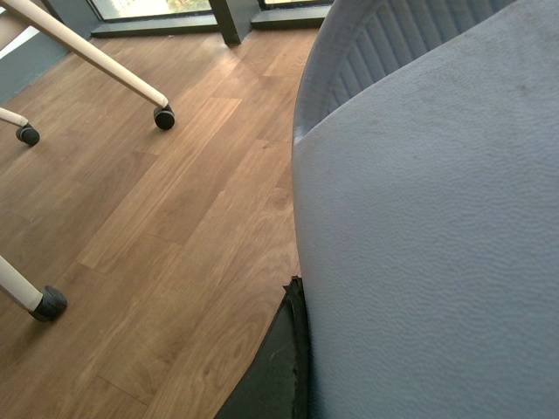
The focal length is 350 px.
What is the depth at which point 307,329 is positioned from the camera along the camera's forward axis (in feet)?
0.238

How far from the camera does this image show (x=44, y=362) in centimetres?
61.5

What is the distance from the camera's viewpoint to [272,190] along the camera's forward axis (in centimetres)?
73.0

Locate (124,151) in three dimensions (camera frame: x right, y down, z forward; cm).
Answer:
(-41.6, -16.9, 93.6)

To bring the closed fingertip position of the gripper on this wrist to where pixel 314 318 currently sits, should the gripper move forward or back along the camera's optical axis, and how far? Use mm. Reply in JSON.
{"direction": "back", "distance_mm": 29}

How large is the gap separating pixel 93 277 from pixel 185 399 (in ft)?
1.117

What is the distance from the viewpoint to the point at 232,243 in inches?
26.41

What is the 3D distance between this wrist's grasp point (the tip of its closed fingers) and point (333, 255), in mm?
31

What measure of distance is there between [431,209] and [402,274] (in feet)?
0.042

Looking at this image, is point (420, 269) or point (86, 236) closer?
point (420, 269)

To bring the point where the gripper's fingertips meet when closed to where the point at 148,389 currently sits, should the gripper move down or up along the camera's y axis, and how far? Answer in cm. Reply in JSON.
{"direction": "down", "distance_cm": 25.1}

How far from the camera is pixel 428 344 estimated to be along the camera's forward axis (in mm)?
61

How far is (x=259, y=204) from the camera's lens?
0.716 meters

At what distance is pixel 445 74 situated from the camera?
65 millimetres

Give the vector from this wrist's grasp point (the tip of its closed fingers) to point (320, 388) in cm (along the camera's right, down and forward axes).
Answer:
(0.0, 1.5, -3.0)

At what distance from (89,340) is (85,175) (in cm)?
47.5

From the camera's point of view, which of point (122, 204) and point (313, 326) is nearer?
point (313, 326)

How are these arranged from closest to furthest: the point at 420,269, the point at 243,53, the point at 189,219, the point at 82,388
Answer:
the point at 420,269, the point at 82,388, the point at 189,219, the point at 243,53

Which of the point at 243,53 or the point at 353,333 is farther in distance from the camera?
the point at 243,53

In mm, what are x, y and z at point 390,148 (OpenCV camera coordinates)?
(22, -13, 67)

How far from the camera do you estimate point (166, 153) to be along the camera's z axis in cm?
88.8

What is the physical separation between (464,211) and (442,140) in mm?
13

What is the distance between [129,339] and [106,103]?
818 millimetres

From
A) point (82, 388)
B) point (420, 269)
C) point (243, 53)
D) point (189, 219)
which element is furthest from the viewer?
point (243, 53)

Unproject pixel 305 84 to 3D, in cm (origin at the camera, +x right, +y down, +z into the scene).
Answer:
(0.7, -3.7, 9.8)

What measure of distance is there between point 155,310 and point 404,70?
0.635 meters

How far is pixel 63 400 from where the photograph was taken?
1.848ft
